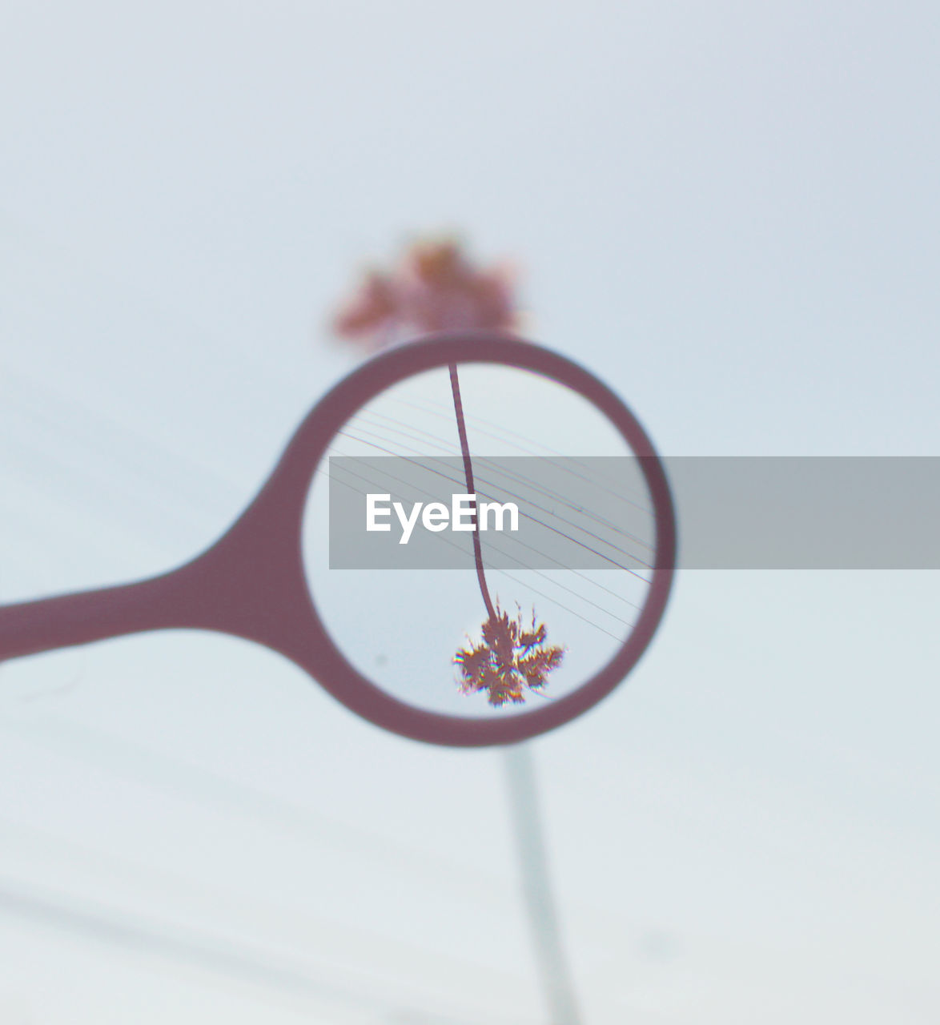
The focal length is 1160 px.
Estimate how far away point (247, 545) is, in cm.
20.9
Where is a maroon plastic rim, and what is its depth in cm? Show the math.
Location: (317, 449)
Edges: (452, 332), (480, 744)
Apparent size = √((480 - 452)² + (744 - 332)²) = 413 px
Physical size ≈ 8.0 cm
Distance = focal length × physical size / apparent size = 1160 × 8.0 / 413 = 22.5 cm
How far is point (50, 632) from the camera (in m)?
0.184
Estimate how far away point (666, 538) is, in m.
0.249
